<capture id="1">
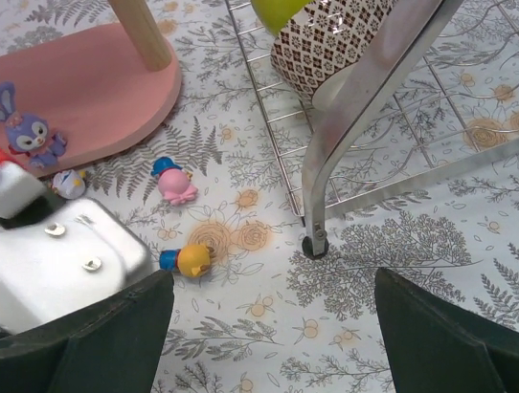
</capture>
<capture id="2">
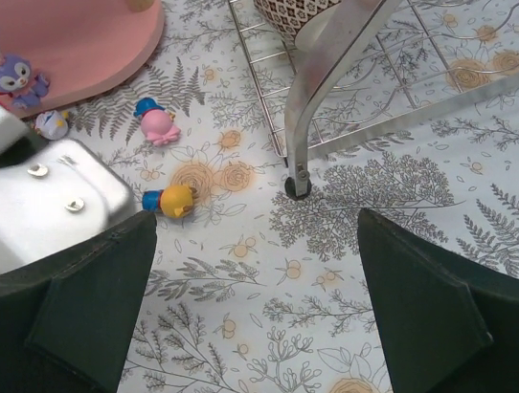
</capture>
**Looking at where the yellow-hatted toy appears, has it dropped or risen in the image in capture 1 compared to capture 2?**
Dropped

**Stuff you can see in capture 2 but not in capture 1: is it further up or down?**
Down

